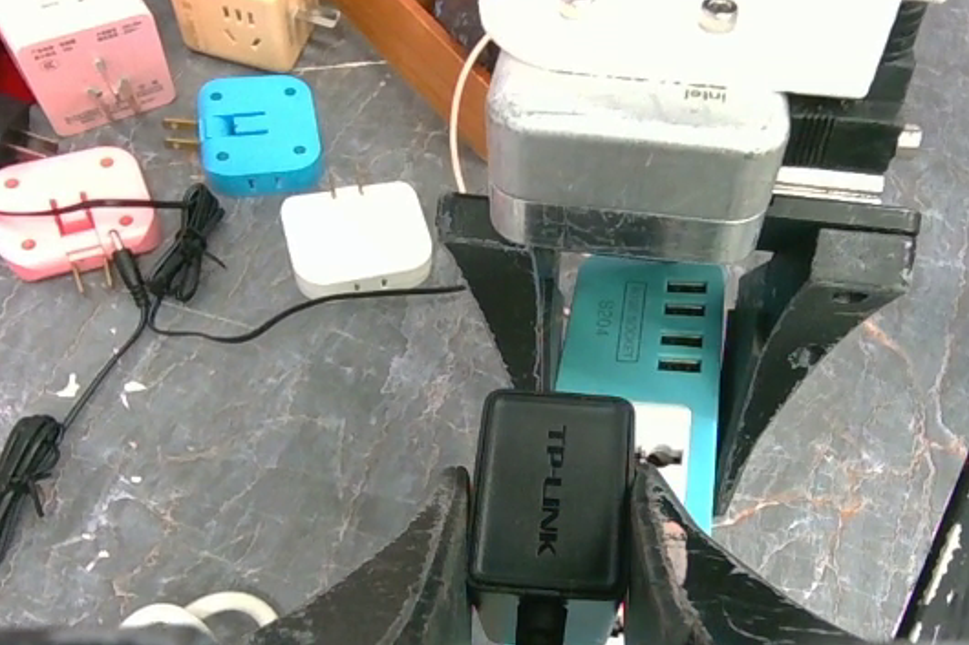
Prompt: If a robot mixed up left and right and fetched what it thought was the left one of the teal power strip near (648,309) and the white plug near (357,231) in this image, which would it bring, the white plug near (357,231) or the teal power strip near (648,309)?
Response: The teal power strip.

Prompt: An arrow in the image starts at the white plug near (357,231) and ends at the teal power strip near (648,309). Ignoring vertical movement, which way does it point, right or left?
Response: Right.

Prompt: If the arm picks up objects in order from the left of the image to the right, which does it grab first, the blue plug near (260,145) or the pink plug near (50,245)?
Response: The pink plug.

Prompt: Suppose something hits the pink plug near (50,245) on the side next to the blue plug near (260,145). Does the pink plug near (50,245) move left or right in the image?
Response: Left.

